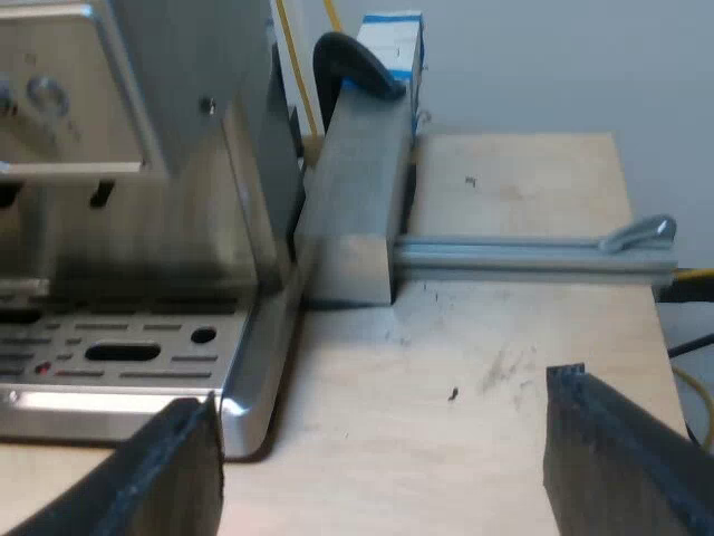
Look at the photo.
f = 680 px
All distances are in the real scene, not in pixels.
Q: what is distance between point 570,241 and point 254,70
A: 0.309 metres
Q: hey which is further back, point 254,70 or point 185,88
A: Point 254,70
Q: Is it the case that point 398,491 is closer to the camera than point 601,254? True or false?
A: True
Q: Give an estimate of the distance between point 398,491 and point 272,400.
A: 0.112 metres
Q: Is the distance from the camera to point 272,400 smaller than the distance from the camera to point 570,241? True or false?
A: True
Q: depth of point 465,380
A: 0.533 metres
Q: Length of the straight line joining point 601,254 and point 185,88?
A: 0.381 metres
